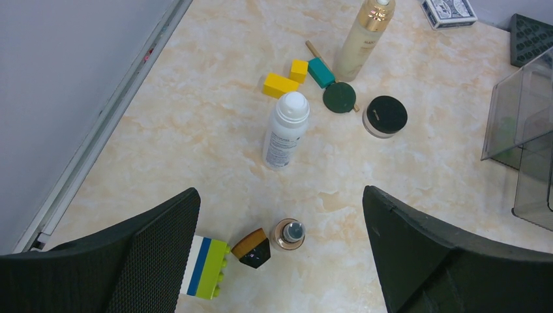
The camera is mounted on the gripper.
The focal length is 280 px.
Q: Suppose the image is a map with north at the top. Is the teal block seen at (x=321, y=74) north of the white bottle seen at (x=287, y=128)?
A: Yes.
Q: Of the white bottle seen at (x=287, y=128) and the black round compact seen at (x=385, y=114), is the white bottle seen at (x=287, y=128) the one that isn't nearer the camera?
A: No.
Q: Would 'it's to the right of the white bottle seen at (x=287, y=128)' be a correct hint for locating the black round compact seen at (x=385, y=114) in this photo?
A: Yes.
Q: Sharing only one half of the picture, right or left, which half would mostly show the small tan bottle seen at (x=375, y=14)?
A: Right.
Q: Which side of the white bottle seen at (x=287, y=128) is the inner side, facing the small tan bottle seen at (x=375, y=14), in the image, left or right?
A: Right.
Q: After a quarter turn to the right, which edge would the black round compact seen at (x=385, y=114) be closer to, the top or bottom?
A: Bottom.
